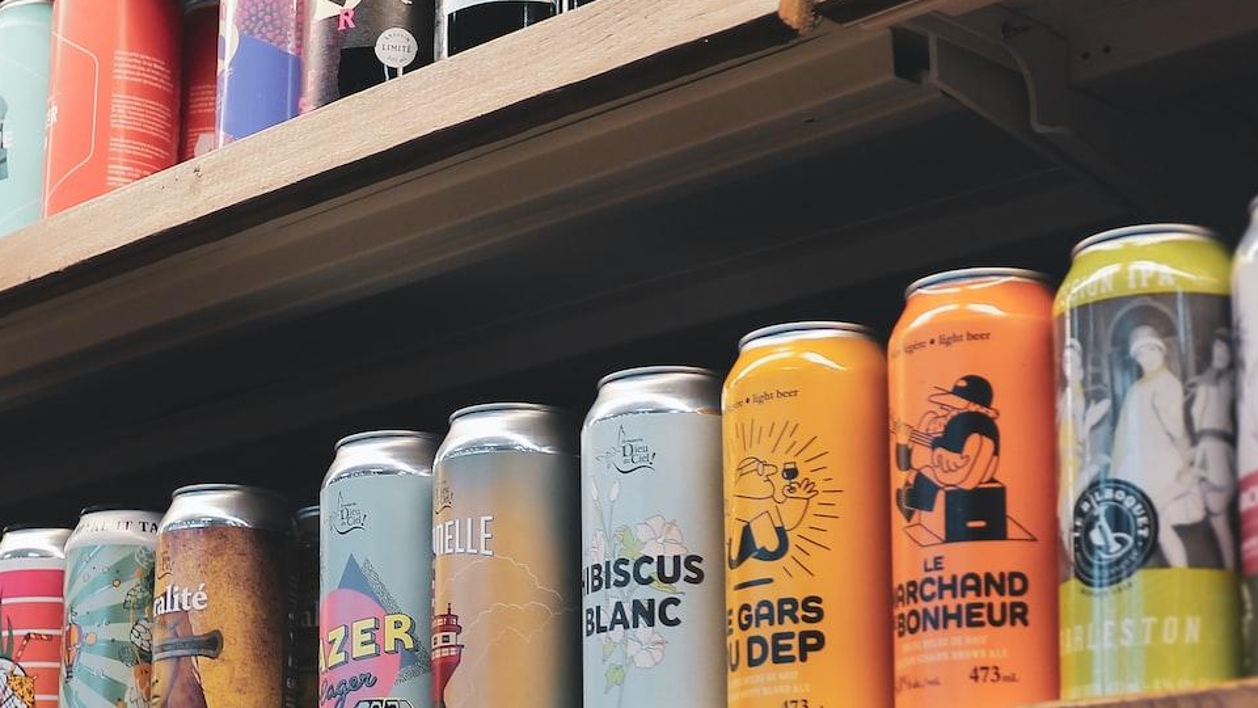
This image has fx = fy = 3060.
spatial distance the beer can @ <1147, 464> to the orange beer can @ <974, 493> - 7.1 cm.
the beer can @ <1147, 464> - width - 5.9 cm.
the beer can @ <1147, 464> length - 15.7 cm.
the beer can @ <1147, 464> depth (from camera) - 103.6 cm.
